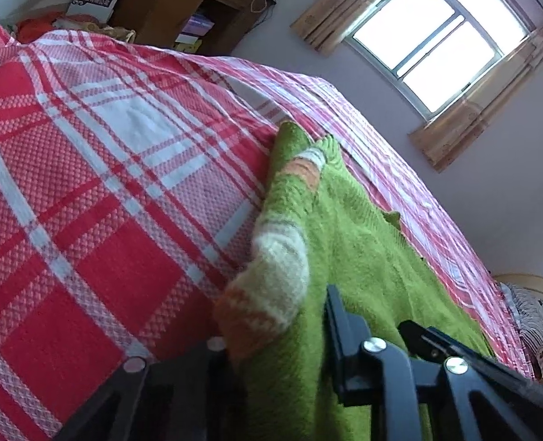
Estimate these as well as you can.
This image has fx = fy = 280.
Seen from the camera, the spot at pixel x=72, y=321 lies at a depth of 6.5 centimetres.
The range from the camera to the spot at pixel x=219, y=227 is 12.8 centimetres.
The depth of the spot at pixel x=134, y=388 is 5.7 centimetres.
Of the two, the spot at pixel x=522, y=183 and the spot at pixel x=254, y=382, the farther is the spot at pixel x=522, y=183.
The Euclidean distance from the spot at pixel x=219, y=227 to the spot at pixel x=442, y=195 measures 231.1 centimetres.
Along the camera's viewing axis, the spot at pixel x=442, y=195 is 194.5 centimetres out.
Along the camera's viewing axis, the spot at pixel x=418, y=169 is 194.5 centimetres out.
